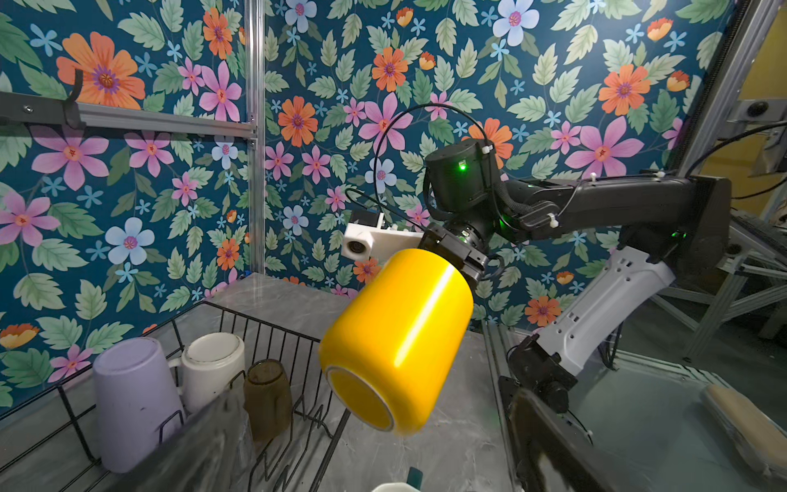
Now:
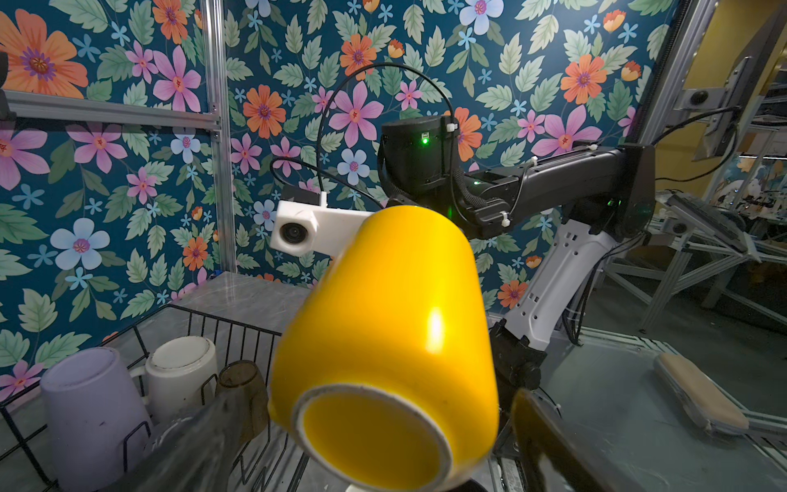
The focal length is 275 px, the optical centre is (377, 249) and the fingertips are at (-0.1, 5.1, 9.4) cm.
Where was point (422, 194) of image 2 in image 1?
[466, 211]
